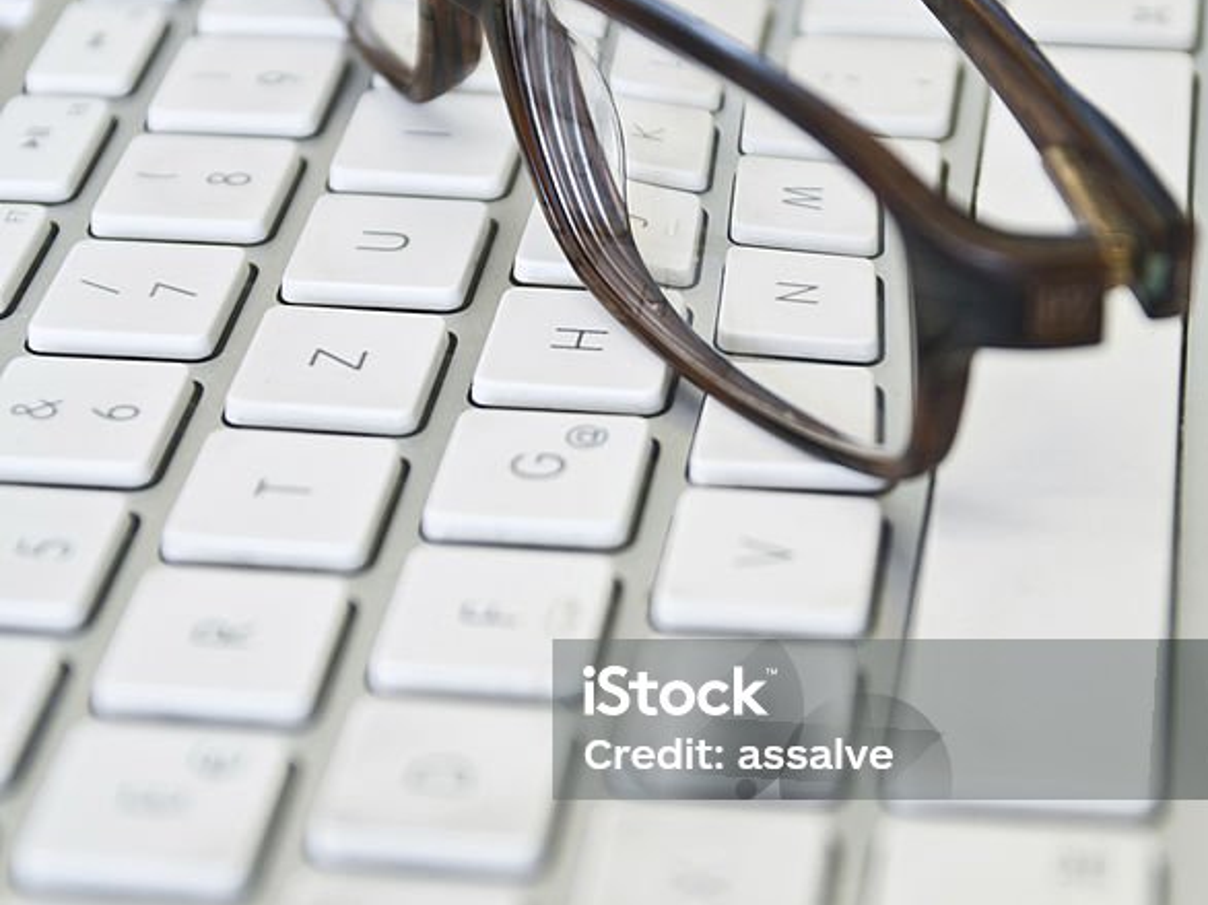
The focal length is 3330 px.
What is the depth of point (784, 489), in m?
0.239
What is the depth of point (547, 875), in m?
0.214
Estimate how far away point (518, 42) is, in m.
0.261
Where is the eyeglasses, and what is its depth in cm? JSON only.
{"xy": [565, 56], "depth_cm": 25.9}
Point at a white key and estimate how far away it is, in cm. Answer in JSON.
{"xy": [1066, 425], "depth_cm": 24.4}
